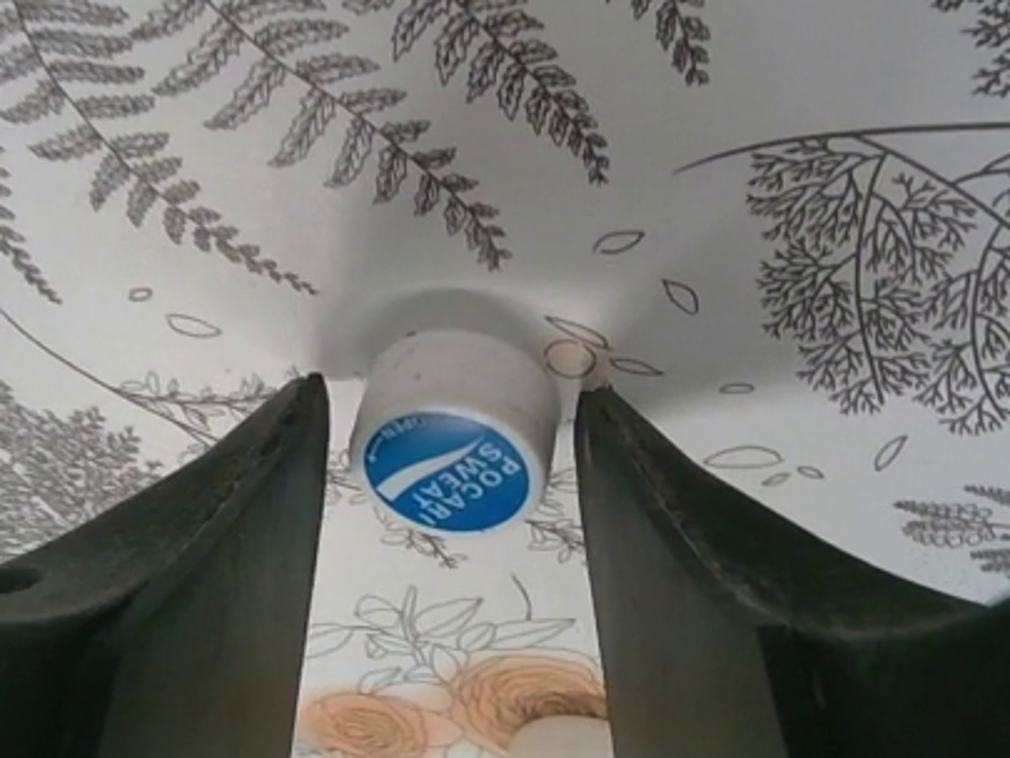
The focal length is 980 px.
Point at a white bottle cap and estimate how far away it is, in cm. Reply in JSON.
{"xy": [452, 437], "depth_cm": 13.5}
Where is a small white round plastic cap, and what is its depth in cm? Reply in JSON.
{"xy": [559, 756], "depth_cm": 19.6}
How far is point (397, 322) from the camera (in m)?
0.146
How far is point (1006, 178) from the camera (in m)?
0.118
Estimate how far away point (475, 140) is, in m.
0.127
